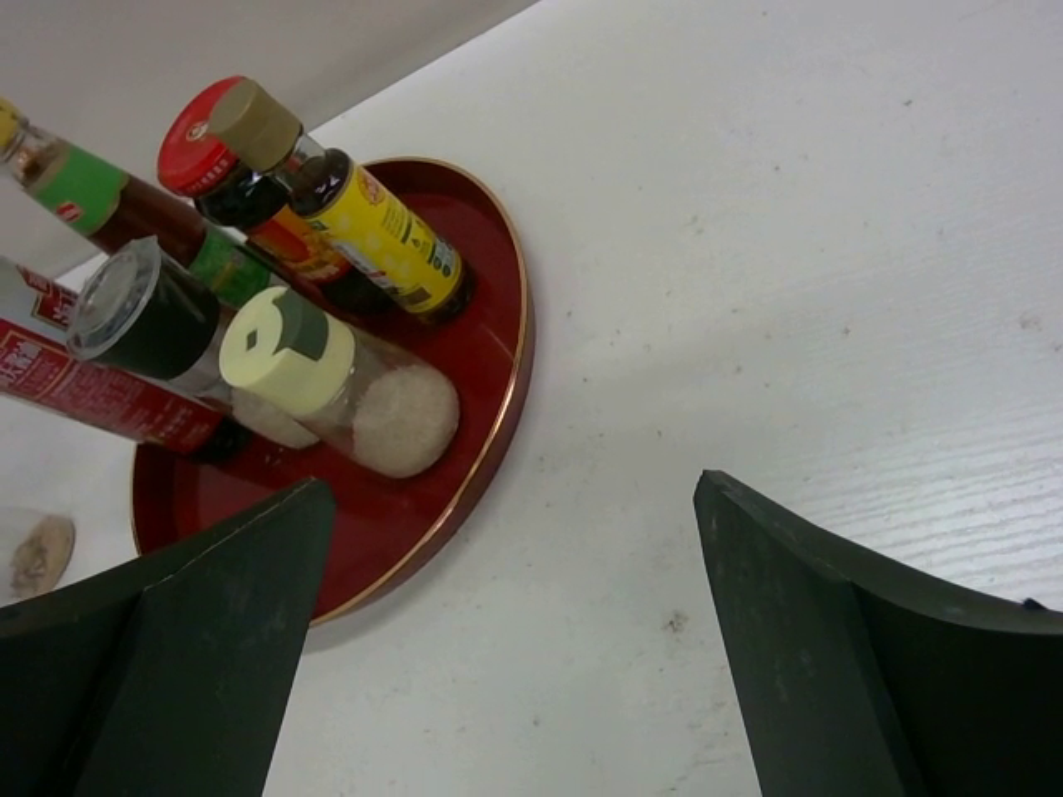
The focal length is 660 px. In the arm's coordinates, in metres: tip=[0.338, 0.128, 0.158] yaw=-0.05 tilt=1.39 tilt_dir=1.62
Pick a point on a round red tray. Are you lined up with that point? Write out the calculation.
Round red tray: at (392, 523)
Spot straight below the gripper: (693, 598)
Offset right in the image ≈ -0.147 m
Offset up in the image ≈ 0.053 m
Image right, in the arm's axes = (cos(yaw), sin(yaw)) = (cos(-0.05), sin(-0.05)) = (0.999, -0.050)
Image up, in the arm's axes = (-sin(yaw), cos(yaw)) = (0.050, 0.999)
Move = offset right * image right + offset up * image up = -0.147 * (0.999, -0.050) + 0.053 * (0.050, 0.999) = (-0.144, 0.060) m
Goal = tip + move = (0.338, 0.128) + (-0.144, 0.060) = (0.194, 0.188) m
Length of the move = sqrt((-0.144)^2 + 0.060^2) = 0.156 m
Lined up (within 0.02 m)? 0.156 >= 0.02, so no
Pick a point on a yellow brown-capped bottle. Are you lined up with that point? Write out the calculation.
Yellow brown-capped bottle: at (341, 200)
Spot straight below the gripper: (693, 598)
Offset right in the image ≈ -0.105 m
Offset up in the image ≈ 0.167 m
Image right, in the arm's axes = (cos(yaw), sin(yaw)) = (cos(-0.05), sin(-0.05)) = (0.999, -0.050)
Image up, in the arm's axes = (-sin(yaw), cos(yaw)) = (0.050, 0.999)
Move = offset right * image right + offset up * image up = -0.105 * (0.999, -0.050) + 0.167 * (0.050, 0.999) = (-0.097, 0.172) m
Goal = tip + move = (0.338, 0.128) + (-0.097, 0.172) = (0.241, 0.300) m
Length of the move = sqrt((-0.097)^2 + 0.172^2) = 0.197 m
Lined up (within 0.02 m)? 0.197 >= 0.02, so no
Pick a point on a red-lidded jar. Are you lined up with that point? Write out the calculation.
Red-lidded jar: at (238, 198)
Spot straight below the gripper: (693, 598)
Offset right in the image ≈ -0.159 m
Offset up in the image ≈ 0.182 m
Image right, in the arm's axes = (cos(yaw), sin(yaw)) = (cos(-0.05), sin(-0.05)) = (0.999, -0.050)
Image up, in the arm's axes = (-sin(yaw), cos(yaw)) = (0.050, 0.999)
Move = offset right * image right + offset up * image up = -0.159 * (0.999, -0.050) + 0.182 * (0.050, 0.999) = (-0.150, 0.190) m
Goal = tip + move = (0.338, 0.128) + (-0.150, 0.190) = (0.188, 0.318) m
Length of the move = sqrt((-0.150)^2 + 0.190^2) = 0.242 m
Lined up (within 0.02 m)? 0.242 >= 0.02, so no
